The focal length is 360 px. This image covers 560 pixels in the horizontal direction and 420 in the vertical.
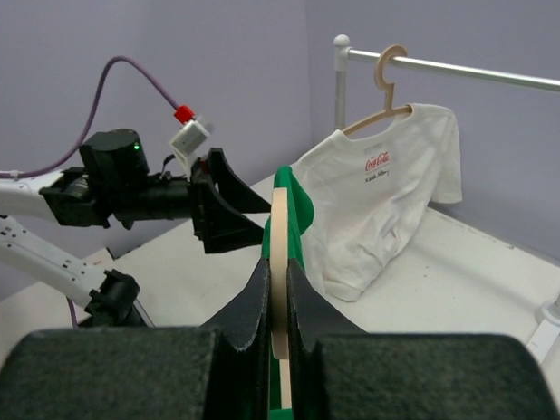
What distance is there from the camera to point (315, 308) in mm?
94

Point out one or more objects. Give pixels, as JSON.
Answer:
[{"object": "hanger", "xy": [279, 248]}]

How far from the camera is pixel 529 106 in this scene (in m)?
0.679

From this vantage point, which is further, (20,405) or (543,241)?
(543,241)

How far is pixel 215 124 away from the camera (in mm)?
986

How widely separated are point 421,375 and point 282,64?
3.613 feet

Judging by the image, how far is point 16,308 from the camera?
0.801 m

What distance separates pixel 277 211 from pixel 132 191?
1.162ft

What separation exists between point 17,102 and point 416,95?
85.7cm

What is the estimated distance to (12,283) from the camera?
2.702ft

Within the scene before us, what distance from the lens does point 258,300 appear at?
10.0 cm

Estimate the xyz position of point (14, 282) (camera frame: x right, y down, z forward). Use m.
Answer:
(-0.618, 0.170, 0.827)

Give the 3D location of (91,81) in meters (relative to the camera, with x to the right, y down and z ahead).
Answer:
(-0.397, -0.271, 0.753)

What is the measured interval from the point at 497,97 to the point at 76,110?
87.9 cm

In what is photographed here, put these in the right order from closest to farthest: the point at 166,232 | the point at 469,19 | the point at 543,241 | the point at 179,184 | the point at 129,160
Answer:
1. the point at 129,160
2. the point at 179,184
3. the point at 469,19
4. the point at 543,241
5. the point at 166,232

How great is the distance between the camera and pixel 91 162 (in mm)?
429

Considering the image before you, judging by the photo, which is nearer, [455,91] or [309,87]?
[455,91]

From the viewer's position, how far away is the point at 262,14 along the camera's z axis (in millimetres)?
934
